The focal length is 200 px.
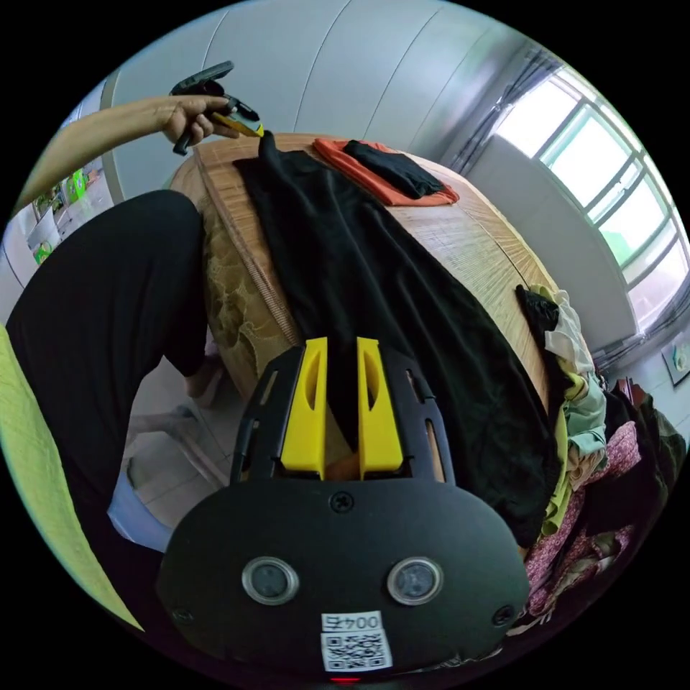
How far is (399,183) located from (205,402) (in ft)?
2.91

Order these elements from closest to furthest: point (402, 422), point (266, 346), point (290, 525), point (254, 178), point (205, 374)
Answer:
point (290, 525) < point (402, 422) < point (266, 346) < point (254, 178) < point (205, 374)

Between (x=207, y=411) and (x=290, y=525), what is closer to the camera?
(x=290, y=525)

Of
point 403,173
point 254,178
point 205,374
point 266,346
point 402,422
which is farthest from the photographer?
point 205,374

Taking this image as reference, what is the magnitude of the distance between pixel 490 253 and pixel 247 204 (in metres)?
0.65

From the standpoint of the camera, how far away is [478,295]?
34.0cm

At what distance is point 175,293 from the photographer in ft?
0.67

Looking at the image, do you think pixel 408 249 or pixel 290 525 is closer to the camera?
pixel 290 525

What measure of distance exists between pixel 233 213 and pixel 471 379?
0.40 m

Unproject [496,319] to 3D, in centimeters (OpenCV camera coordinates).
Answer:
(30.4, -6.0, 33.4)

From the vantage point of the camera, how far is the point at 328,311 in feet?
0.63

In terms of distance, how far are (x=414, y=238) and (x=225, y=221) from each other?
1.007ft

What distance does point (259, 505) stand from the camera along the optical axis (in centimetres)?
4.2

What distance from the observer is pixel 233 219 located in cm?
21.8

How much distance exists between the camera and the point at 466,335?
260mm

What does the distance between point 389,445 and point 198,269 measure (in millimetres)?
324

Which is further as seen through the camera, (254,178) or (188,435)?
(188,435)

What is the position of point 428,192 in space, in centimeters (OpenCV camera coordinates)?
(24.1, -45.3, 44.4)

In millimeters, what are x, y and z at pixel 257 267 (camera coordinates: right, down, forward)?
(-100, -94, 205)

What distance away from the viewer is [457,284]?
0.29m

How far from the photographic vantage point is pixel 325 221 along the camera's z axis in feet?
0.77

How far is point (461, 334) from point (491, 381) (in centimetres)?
8.4

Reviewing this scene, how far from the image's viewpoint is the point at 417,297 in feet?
0.82
